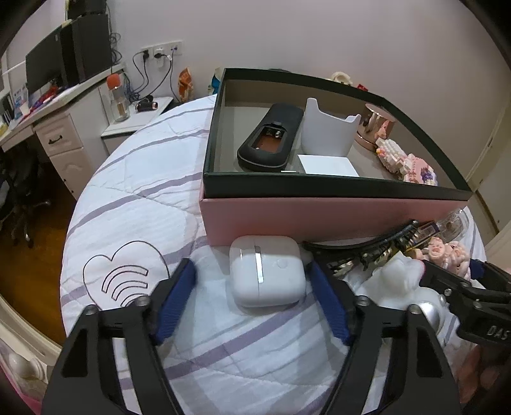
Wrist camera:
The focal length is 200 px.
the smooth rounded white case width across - 3.9 cm.
